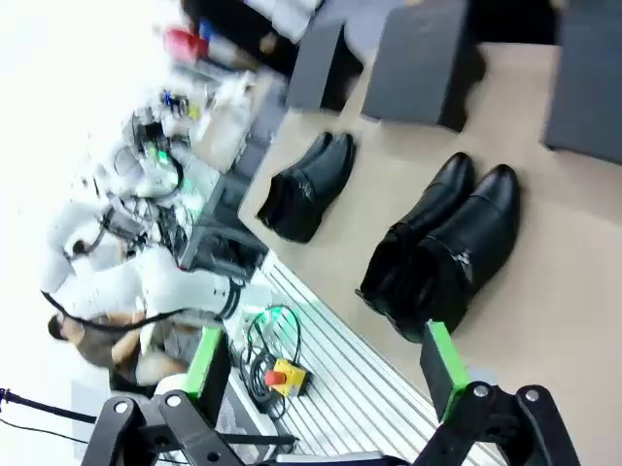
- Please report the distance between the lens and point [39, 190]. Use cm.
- 359.4 centimetres.
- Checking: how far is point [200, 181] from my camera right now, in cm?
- 212.6 centimetres.
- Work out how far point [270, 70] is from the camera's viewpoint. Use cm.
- 191.3 centimetres.
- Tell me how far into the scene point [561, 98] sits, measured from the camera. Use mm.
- 333 millimetres.
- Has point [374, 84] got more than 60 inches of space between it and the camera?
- No.
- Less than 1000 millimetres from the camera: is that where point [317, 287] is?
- Yes.
